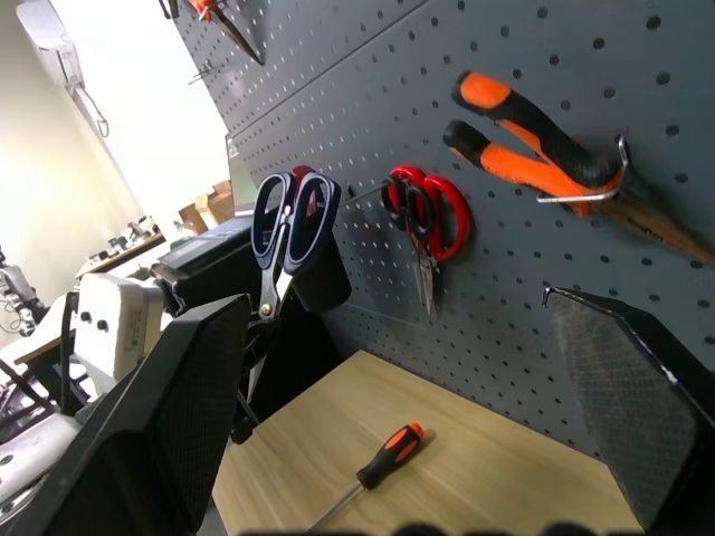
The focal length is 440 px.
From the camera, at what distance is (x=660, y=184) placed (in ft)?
0.718

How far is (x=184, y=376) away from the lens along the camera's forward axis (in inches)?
2.78

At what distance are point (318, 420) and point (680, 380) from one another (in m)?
0.564

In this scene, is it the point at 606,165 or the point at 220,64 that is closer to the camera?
the point at 606,165

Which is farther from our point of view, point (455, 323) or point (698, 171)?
point (455, 323)

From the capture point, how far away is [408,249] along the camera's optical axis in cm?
44.2

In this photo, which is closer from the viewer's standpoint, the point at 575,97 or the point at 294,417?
the point at 575,97

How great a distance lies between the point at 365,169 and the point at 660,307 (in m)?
0.268

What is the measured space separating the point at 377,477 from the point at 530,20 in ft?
1.340

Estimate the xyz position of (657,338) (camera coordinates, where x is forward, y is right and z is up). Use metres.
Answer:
(0.073, 0.051, -0.011)

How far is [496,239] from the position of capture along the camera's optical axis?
1.090 feet

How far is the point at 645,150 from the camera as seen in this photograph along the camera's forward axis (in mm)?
216

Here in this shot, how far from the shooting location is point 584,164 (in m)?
0.209

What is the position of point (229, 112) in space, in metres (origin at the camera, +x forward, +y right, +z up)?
(0.642, -0.178, 0.231)

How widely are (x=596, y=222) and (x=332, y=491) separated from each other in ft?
1.224

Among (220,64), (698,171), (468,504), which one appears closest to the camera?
(698,171)

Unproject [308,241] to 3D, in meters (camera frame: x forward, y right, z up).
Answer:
(0.324, -0.031, 0.021)

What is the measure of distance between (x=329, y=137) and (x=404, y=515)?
1.221ft

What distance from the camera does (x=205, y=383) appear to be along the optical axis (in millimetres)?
77

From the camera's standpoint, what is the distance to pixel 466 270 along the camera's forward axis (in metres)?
0.383

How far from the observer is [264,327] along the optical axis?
1.042ft

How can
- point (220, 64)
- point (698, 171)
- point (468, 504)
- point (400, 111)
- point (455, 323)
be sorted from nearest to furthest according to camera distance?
point (698, 171)
point (400, 111)
point (468, 504)
point (455, 323)
point (220, 64)

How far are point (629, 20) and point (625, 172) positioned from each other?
0.227 ft
